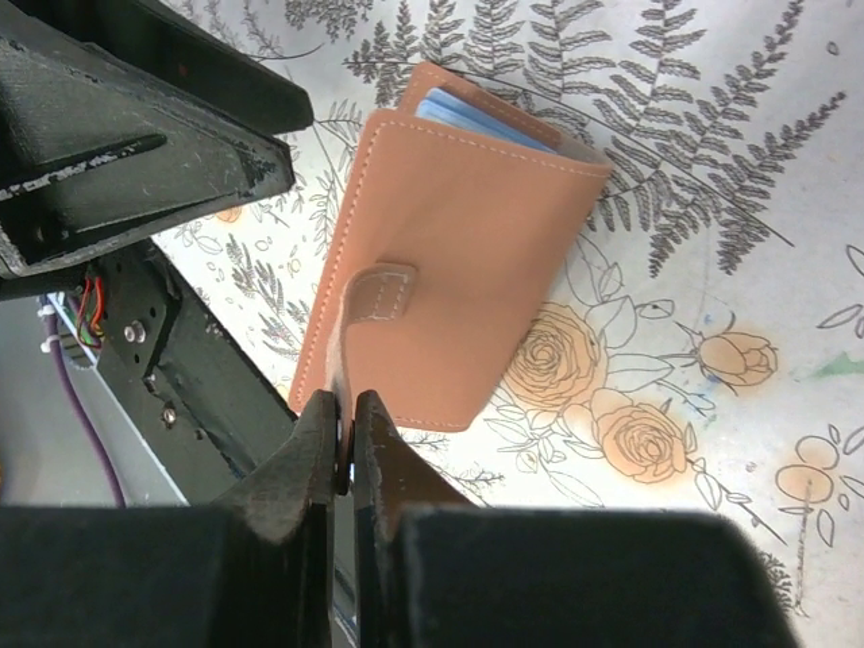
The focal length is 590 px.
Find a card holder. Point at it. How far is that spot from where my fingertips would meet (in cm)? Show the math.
Where the fingertips would meet: at (346, 402), depth ≈ 14.9 cm
Card holder: at (465, 205), depth ≈ 16.1 cm
Forward = object depth - fingertip depth = 16.1 - 14.9 = 1.2 cm
Right of the fingertips ≈ 3.3 cm
Down from the fingertips ≈ -5.3 cm
Straight-line distance = √(forward² + right² + down²) = √(1.2² + 3.3² + (-5.3)²) = 6.4 cm
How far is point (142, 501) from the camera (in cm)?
41.0
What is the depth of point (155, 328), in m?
0.34
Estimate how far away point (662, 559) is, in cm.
3.1
